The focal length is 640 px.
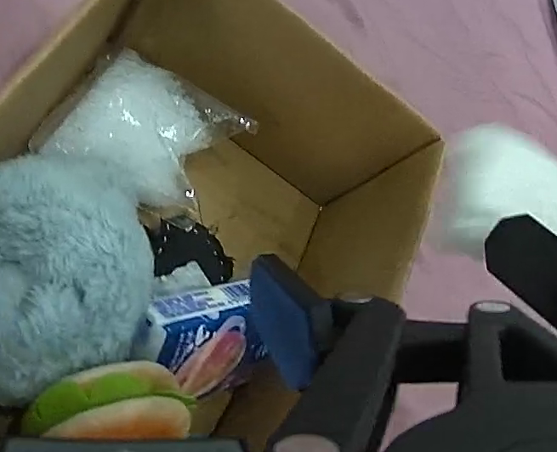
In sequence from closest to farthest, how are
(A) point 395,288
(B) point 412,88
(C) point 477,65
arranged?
(A) point 395,288 → (B) point 412,88 → (C) point 477,65

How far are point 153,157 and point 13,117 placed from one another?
6.9 cm

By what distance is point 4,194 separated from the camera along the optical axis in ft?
0.624

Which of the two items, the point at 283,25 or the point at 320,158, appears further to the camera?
the point at 320,158

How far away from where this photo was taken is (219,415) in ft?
0.892

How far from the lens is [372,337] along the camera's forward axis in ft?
0.314

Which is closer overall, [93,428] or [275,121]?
[93,428]

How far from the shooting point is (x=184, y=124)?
0.265 m

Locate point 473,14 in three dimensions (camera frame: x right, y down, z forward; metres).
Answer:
(0.165, -0.162, 0.479)

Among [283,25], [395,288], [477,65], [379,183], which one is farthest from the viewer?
[477,65]

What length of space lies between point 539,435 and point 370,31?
361 millimetres

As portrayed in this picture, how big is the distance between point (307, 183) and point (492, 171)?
0.157 metres

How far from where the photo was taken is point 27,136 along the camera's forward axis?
24.0cm

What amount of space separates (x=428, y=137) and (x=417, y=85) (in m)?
0.153

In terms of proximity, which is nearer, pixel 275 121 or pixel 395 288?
pixel 395 288

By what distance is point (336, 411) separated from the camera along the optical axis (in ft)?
0.249

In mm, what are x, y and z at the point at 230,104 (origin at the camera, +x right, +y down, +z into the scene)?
(-23, -57, 297)

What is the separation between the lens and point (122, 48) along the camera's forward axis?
0.946ft

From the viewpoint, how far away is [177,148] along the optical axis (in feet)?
0.857

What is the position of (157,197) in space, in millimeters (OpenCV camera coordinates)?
(-50, -12, 258)

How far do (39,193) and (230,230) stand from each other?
12.2cm

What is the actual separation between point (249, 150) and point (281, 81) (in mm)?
54

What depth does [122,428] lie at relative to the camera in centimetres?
18.3
